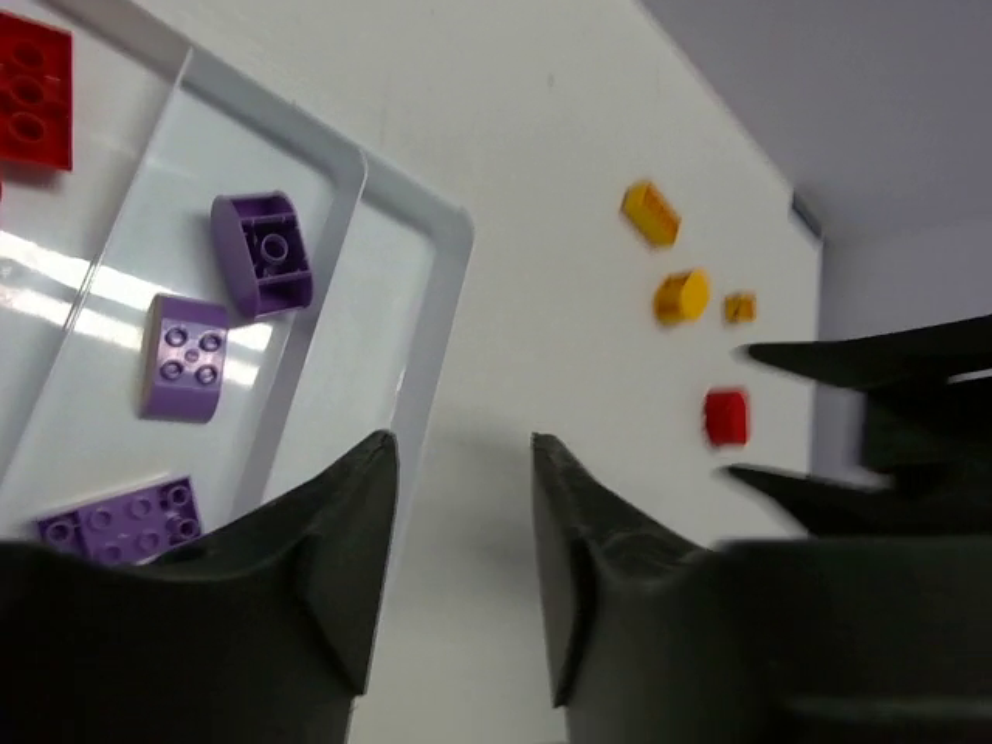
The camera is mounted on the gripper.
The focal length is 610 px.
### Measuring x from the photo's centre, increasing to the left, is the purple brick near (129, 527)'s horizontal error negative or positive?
Positive

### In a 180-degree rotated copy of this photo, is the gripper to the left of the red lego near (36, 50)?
Yes

